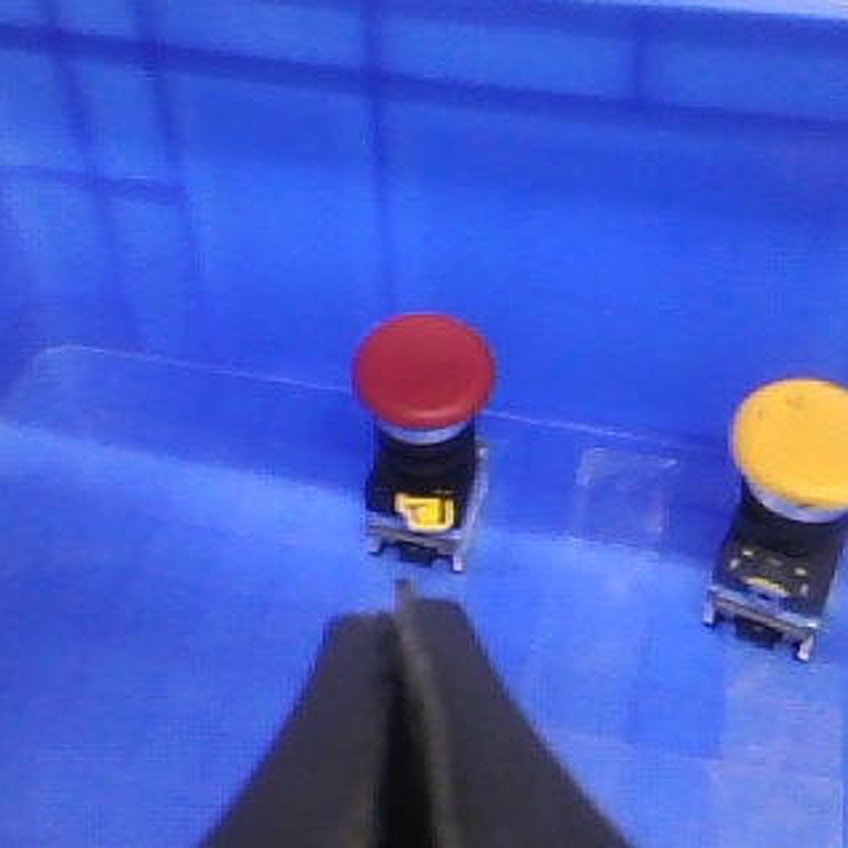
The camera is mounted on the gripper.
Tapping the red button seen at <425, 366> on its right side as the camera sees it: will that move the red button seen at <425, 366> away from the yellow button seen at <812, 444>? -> Yes
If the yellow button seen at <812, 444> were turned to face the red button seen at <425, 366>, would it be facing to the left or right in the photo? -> Left
